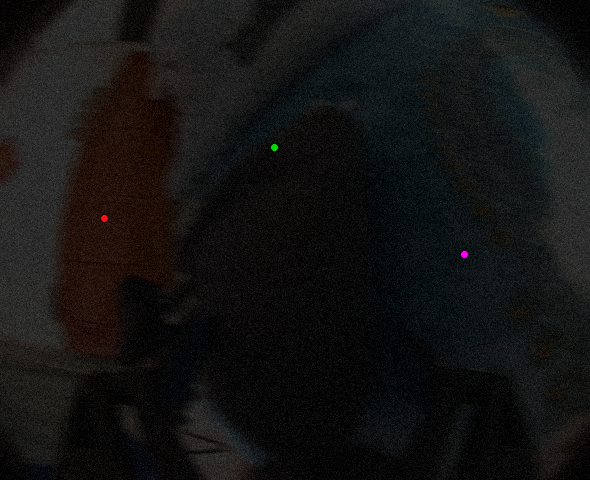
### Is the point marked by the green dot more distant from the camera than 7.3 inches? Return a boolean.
False

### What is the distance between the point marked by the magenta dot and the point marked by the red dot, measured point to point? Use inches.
42.7

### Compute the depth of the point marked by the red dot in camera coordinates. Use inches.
27.5

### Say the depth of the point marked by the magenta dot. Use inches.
3.6

